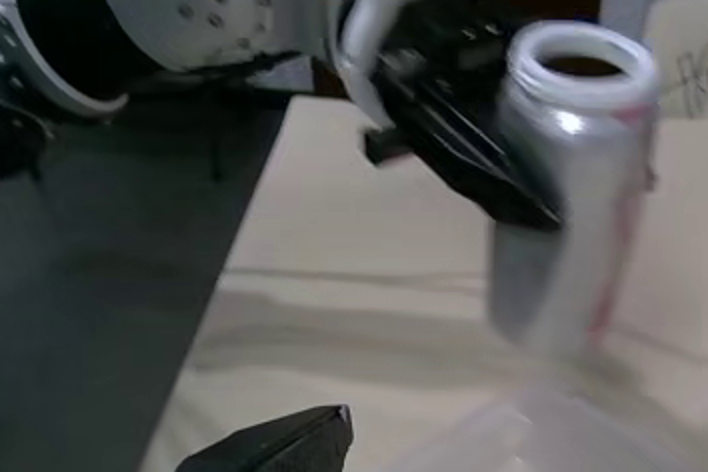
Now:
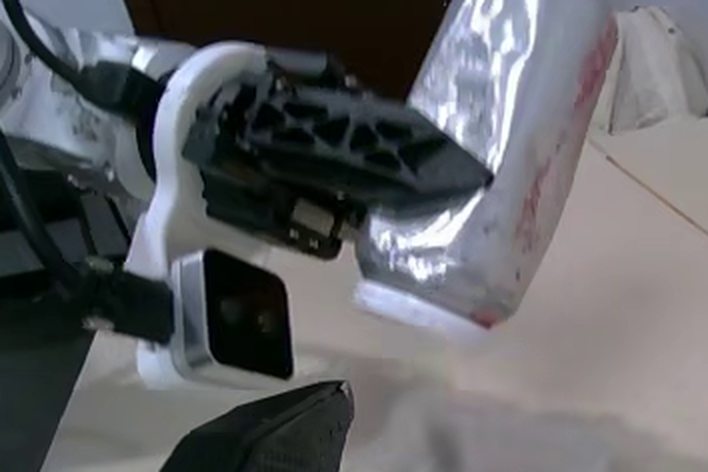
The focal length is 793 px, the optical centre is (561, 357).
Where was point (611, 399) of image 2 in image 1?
[690, 413]
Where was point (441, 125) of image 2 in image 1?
moved
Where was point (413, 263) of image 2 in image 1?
moved
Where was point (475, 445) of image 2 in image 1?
[566, 425]
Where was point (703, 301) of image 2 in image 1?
out of view
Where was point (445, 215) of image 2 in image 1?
moved
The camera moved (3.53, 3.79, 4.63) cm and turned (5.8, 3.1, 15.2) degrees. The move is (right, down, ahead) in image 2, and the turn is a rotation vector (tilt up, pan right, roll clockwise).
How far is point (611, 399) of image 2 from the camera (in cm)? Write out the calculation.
In image 1: (690, 413)
Lens distortion: small
Without the rotation = (690, 413) rotated by (-5.8, -3.1, -15.2) degrees = (669, 462)
Shift in y = 462 - 399 = 63 px
Pixels from centre = 462 - 357 = 105 px
Depth = (focal length * move down - pixels from centre * move ahead) / shift = (793 * 3.79 - 105 * 4.63) / 63 = (3005.47 - 486.15) / 63 = 2519.32 / 63 = 40.0 cm
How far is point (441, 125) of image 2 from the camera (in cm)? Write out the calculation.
In image 1: it moved, so can't triangulate
Depth by eye ~ 22.8 cm
